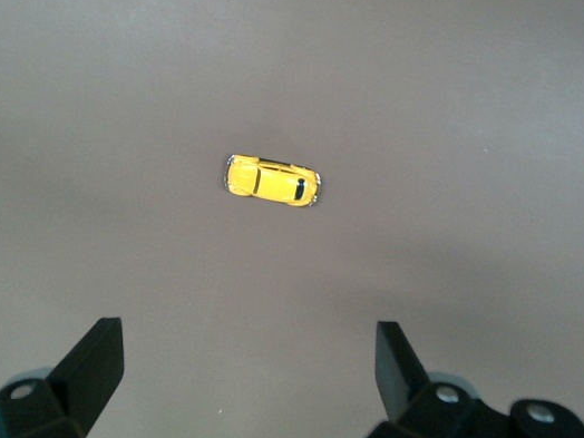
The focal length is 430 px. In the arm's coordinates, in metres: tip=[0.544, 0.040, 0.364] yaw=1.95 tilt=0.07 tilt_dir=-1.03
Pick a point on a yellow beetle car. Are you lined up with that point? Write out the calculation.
Yellow beetle car: pixel (292, 185)
Spot straight below the gripper: (288, 189)
Error right in the picture ≈ 0.005 m
Error up in the picture ≈ 0.004 m
Picture right, in the arm's axes = (cos(yaw), sin(yaw)) = (cos(1.95), sin(1.95)) = (-0.370, 0.929)
Picture up, in the arm's axes = (-sin(yaw), cos(yaw)) = (-0.929, -0.370)
Move = error right × picture right + error up × picture up = 0.005 × (-0.370, 0.929) + 0.004 × (-0.929, -0.370) = (-0.006, 0.003) m
New position = tip + move = (0.544, 0.040) + (-0.006, 0.003) = (0.538, 0.043) m
Length of the move = √((-0.006)² + 0.003²) = 0.007 m
Lined up (within 0.02 m)? 0.007 < 0.02, so yes
